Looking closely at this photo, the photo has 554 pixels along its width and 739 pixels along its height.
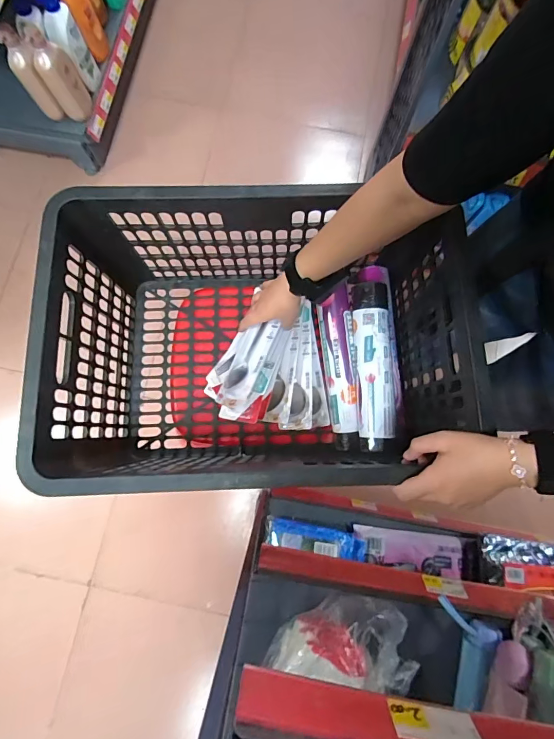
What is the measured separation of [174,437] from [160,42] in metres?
1.43

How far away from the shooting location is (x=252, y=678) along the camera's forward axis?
0.963ft

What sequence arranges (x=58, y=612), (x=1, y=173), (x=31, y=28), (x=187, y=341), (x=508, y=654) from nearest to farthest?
1. (x=508, y=654)
2. (x=187, y=341)
3. (x=31, y=28)
4. (x=58, y=612)
5. (x=1, y=173)

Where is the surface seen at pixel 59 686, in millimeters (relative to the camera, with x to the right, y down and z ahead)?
(-560, 812, 1084)

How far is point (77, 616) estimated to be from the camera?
3.557 feet

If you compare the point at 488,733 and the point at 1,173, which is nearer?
the point at 488,733

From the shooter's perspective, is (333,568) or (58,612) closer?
(333,568)

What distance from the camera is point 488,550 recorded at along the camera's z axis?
899mm

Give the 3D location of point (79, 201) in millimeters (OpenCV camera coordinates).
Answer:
(-236, -203, 462)

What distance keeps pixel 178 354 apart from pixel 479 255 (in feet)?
1.60

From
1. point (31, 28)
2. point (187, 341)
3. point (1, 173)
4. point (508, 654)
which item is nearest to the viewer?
point (508, 654)

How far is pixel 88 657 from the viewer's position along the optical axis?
109.9cm

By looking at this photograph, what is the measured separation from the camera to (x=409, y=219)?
384 mm

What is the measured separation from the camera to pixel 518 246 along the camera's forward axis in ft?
1.44

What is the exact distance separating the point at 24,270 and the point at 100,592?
3.183 feet

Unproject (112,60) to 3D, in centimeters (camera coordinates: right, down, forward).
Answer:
(-49.8, -94.0, 114.2)

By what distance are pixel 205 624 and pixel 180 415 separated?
720 mm

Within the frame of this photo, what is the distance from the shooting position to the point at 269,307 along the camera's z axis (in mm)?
558

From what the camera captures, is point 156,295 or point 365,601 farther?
point 156,295

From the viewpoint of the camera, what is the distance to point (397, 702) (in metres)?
0.30

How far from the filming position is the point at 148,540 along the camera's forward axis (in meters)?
1.18

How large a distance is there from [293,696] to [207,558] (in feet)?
3.16

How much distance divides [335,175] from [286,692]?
149.3 cm
